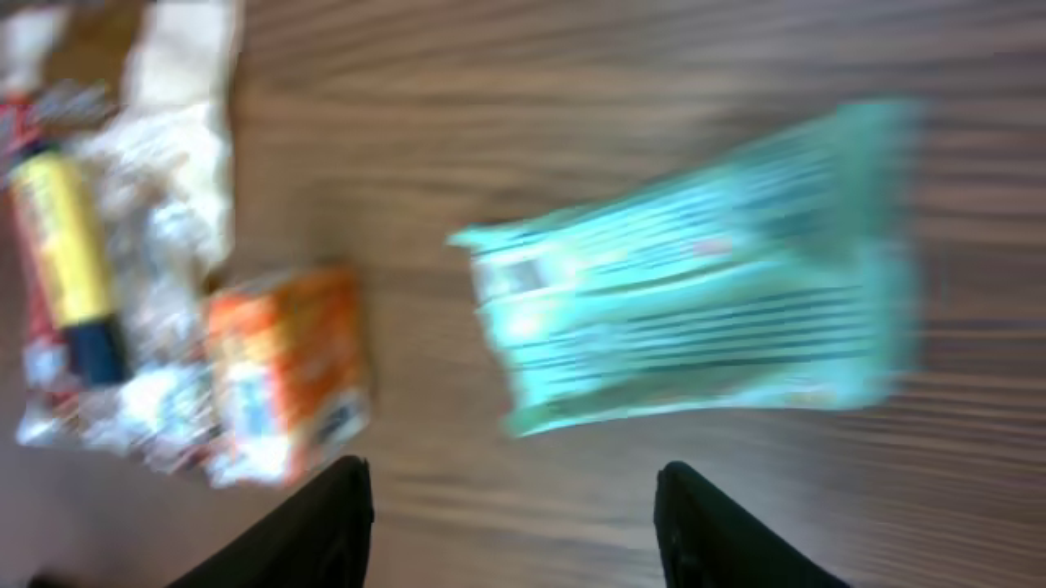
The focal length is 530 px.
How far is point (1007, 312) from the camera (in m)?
0.138
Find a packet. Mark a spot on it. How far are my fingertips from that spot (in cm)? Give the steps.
Where the fingertips would meet: at (517, 486), depth ≈ 9.5 cm
Packet: at (710, 293), depth ≈ 15.6 cm
Ahead = object depth − fingertip depth = 15.6 − 9.5 = 6.1 cm
Right of the fingertips ≈ 5.6 cm
Down from the fingertips ≈ -3.5 cm
Straight-line distance = √(ahead² + right² + down²) = √(6.1² + 5.6² + (-3.5)²) = 9.0 cm
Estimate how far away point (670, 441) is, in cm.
18.6
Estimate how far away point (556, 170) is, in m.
0.177
